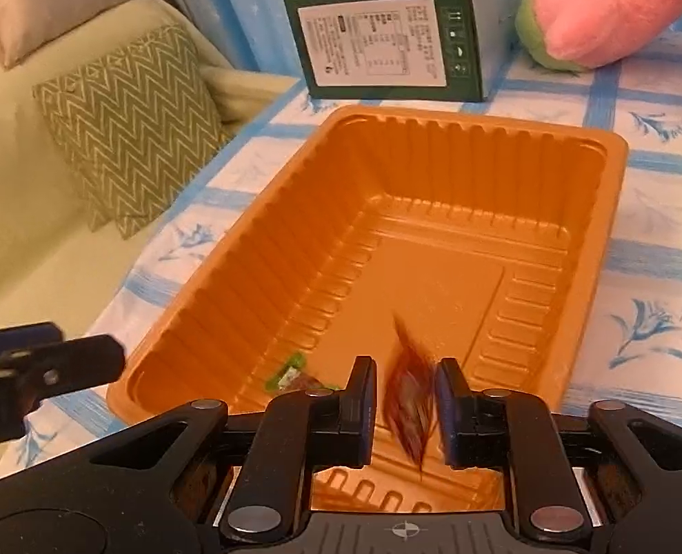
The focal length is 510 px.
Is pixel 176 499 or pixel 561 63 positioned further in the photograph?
pixel 561 63

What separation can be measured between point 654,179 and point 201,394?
0.350 metres

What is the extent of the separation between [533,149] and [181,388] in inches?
10.24

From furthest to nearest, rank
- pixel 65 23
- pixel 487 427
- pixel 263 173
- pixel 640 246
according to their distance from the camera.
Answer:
1. pixel 65 23
2. pixel 263 173
3. pixel 640 246
4. pixel 487 427

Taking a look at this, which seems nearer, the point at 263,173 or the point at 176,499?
the point at 176,499

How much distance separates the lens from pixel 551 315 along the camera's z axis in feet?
0.913

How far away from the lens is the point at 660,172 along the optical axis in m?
0.337

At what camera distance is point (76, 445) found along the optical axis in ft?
1.040

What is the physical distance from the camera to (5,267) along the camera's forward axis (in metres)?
1.101

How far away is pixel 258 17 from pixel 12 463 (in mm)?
1170

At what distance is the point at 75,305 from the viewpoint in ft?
3.268

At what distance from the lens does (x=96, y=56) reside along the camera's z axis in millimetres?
1059

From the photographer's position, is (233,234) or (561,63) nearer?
(233,234)

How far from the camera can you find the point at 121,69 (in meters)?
1.027

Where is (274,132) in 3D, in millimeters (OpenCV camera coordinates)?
(-73, -150, 529)

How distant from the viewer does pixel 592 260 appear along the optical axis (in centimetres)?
22.4

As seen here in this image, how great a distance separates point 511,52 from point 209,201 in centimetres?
36.1

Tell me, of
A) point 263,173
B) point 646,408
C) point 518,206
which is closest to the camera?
point 646,408

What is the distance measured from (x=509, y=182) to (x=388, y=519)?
0.306m

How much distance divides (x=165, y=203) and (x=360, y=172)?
0.875 metres

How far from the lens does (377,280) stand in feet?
1.127

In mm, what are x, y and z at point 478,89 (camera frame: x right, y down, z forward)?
(128, -179, 458)

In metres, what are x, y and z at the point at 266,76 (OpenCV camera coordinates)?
(-0.181, -0.459, 1.127)
